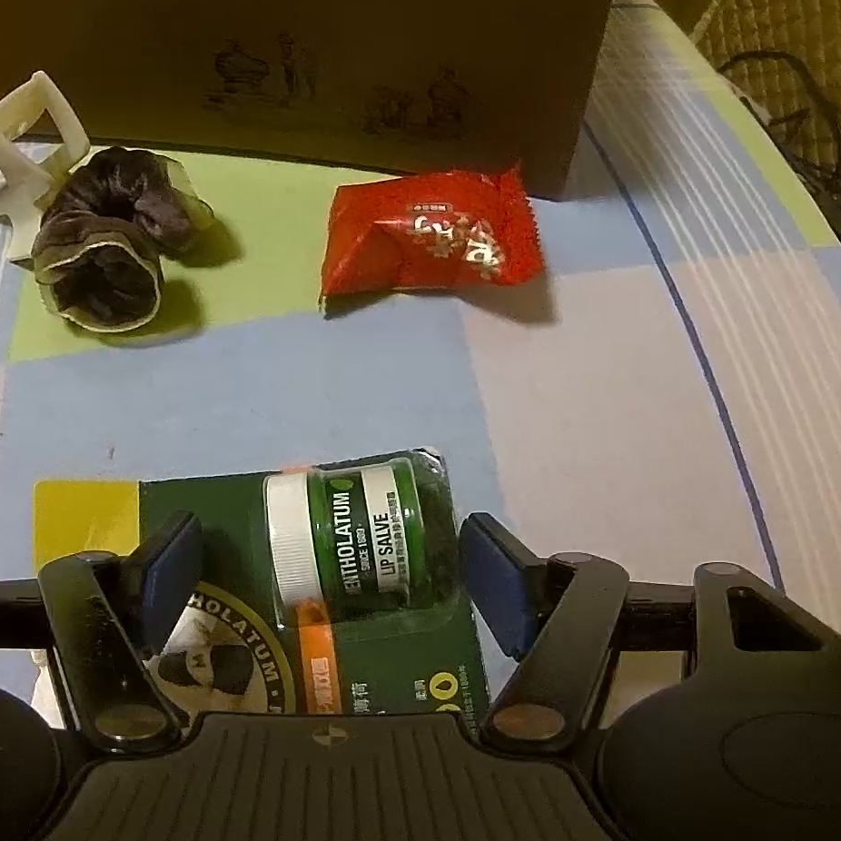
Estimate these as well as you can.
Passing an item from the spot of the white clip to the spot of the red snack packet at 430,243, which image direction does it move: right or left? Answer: Right.
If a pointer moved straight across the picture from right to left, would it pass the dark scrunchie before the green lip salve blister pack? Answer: No.
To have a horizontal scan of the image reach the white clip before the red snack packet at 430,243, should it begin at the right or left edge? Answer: Left.
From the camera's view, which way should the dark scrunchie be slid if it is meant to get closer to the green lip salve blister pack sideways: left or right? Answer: Right.
